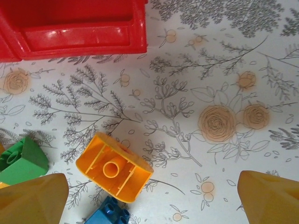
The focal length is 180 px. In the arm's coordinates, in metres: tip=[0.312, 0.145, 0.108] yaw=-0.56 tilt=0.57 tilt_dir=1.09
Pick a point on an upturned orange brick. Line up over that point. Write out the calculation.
Upturned orange brick: at (113, 168)
Spot straight below the gripper: (156, 158)
Gap right in the picture ≈ -0.035 m
Gap up in the picture ≈ -0.004 m
Picture right, in the arm's axes = (cos(yaw), sin(yaw)) = (cos(-0.56), sin(-0.56)) = (0.847, -0.531)
Picture up, in the arm's axes = (-sin(yaw), cos(yaw)) = (0.531, 0.847)
Move = gap right × picture right + gap up × picture up = -0.035 × (0.847, -0.531) + (-0.004) × (0.531, 0.847) = (-0.032, 0.015) m
Goal = tip + move = (0.312, 0.145) + (-0.032, 0.015) = (0.280, 0.160) m
Distance to move = √((-0.032)² + 0.015²) = 0.035 m
Already lined up (within 0.02 m)? 0.035 ≥ 0.02, so no
